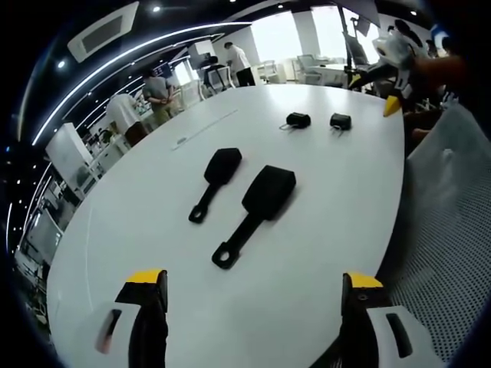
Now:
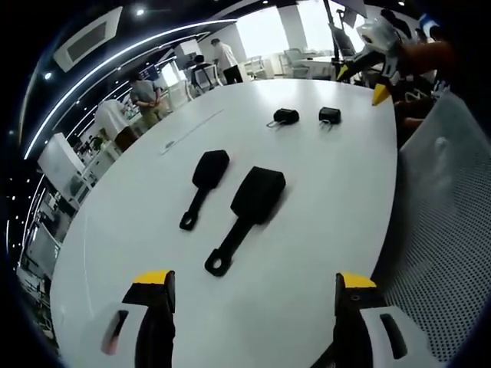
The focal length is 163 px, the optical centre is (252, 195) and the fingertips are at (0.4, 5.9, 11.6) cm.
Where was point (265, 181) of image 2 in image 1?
[277, 179]
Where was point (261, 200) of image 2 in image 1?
[273, 197]
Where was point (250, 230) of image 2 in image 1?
[259, 225]
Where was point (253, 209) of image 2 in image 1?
[263, 206]
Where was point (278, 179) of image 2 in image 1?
[289, 178]
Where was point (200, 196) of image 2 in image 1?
[211, 191]
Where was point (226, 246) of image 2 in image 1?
[235, 240]
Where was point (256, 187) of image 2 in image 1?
[267, 185]
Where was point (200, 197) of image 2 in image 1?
[211, 192]
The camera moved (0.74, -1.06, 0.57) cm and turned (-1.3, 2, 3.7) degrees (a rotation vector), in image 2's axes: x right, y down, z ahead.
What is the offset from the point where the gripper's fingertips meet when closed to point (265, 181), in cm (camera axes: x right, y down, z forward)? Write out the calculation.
In image 1: (277, 179)
Lens distortion: small
Corrected for the turn = (277, 179) rotated by (1.3, -2, -3.7) degrees = (270, 174)
Disparity in y = 174 − 181 = -7 px, too small to triangulate
Depth by eye ≈ 21.9 cm
Right of the camera = (x − centre x) × depth ÷ focal length = (265 − 252) × 21.9 ÷ 163 = 1.7 cm
Down from the camera = (y − centre y) × depth ÷ focal length = (181 − 195) × 21.9 ÷ 163 = -1.9 cm
From the fingertips = (right, down, depth) − fingertips = (1.7, -1.9, 21.9) − (0.4, 5.9, 11.6) = (1.3, -7.8, 10.3) cm
Would closing now pinch that exact spot? no
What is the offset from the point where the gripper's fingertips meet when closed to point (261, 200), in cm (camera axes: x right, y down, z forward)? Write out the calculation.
In image 1: (273, 197)
Lens distortion: small
Corrected for the turn = (273, 197) rotated by (1.3, -2, -3.7) degrees = (267, 192)
Disparity in y = 192 − 200 = -8 px, too small to triangulate
Depth by eye ≈ 20.7 cm
Right of the camera = (x − centre x) × depth ÷ focal length = (261 − 252) × 20.7 ÷ 163 = 1.1 cm
Down from the camera = (y − centre y) × depth ÷ focal length = (200 − 195) × 20.7 ÷ 163 = 0.6 cm
From the fingertips = (right, down, depth) − fingertips = (1.1, 0.6, 20.7) − (0.4, 5.9, 11.6) = (0.7, -5.3, 9.1) cm
Would closing now pinch that exact spot? no
